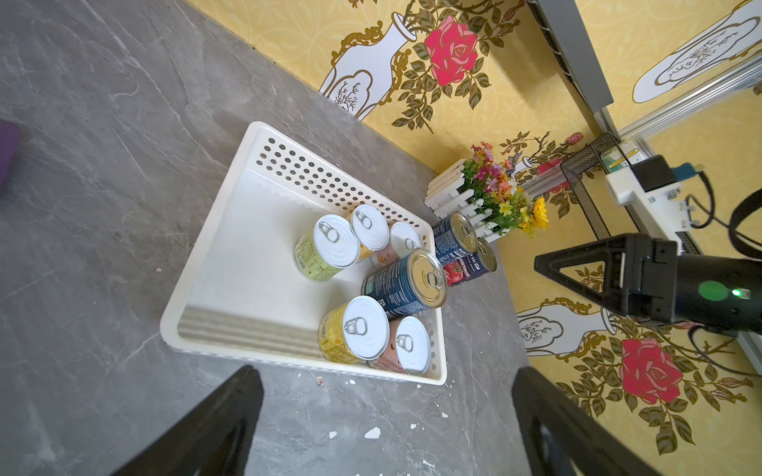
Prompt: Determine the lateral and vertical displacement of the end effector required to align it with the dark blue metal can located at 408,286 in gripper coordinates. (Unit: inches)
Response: 1.4 inches right / 5.6 inches down

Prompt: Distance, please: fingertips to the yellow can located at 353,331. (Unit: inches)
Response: 9.8 inches

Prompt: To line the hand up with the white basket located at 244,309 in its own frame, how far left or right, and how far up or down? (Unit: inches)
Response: 6.5 inches left / 5.3 inches down

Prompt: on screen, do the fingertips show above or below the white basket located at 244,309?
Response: below

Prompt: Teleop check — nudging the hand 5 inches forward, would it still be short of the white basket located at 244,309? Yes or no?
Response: yes

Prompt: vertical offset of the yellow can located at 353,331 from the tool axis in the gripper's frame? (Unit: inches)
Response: 6.6 inches down

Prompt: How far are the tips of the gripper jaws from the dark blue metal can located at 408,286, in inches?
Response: 10.8 inches

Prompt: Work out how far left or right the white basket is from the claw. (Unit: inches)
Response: 6.5 inches left

